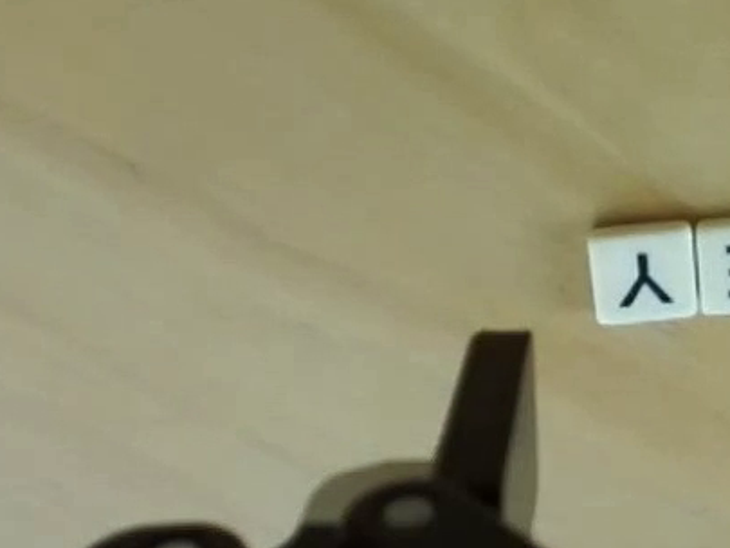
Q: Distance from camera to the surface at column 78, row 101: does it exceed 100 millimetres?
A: yes
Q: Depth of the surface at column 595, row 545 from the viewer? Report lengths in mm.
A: 272
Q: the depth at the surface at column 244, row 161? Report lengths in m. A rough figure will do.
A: 0.24
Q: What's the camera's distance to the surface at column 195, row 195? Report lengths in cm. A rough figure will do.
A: 24
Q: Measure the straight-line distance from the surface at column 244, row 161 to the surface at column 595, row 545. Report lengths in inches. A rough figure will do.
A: 4
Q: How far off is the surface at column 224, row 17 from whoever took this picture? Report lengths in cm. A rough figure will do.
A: 22
